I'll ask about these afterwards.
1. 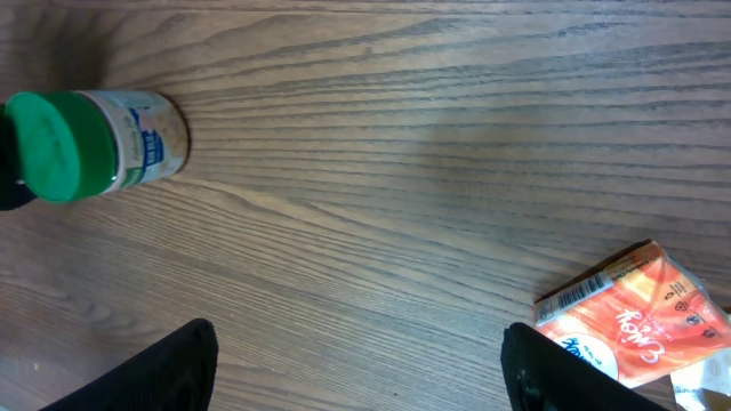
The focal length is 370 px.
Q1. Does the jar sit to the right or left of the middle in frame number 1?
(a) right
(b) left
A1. (b)

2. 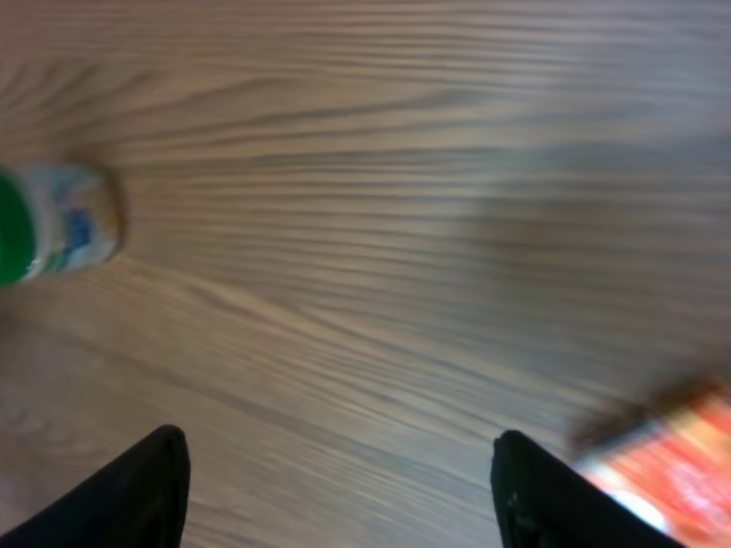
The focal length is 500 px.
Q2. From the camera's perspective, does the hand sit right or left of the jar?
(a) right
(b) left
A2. (a)

